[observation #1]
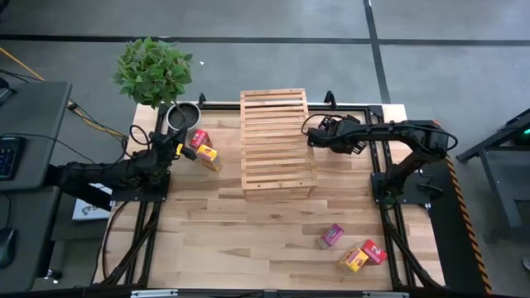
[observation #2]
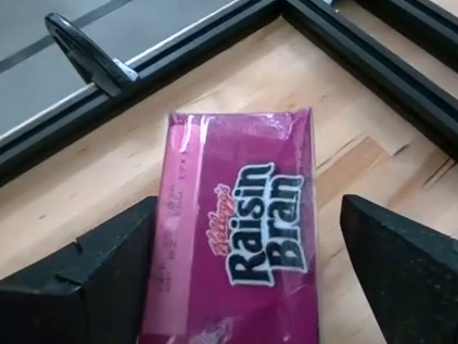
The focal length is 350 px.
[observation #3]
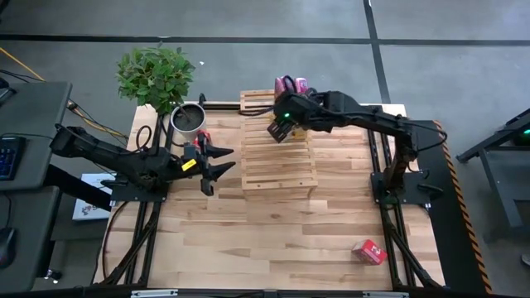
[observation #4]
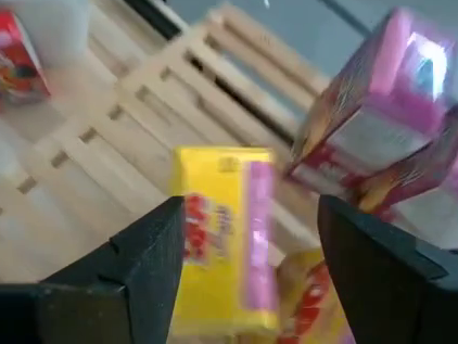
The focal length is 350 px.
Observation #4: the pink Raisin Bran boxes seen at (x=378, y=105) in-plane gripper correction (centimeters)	6.2 to the right and 1.7 up
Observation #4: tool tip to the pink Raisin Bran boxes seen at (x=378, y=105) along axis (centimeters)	6.7
